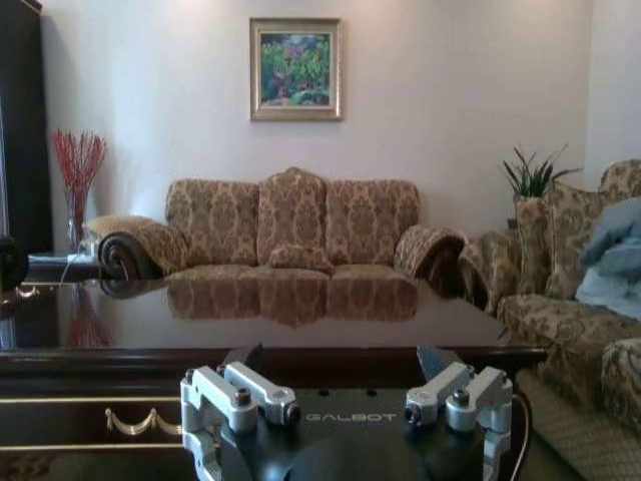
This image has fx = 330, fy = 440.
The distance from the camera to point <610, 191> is 1.7 meters.
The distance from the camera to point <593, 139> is 2.9 meters.
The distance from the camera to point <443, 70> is 2.9 meters.
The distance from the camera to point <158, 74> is 2.8 meters.
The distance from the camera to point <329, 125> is 2.9 meters.
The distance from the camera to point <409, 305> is 1.2 meters.
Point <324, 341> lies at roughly 0.9 meters from the camera.
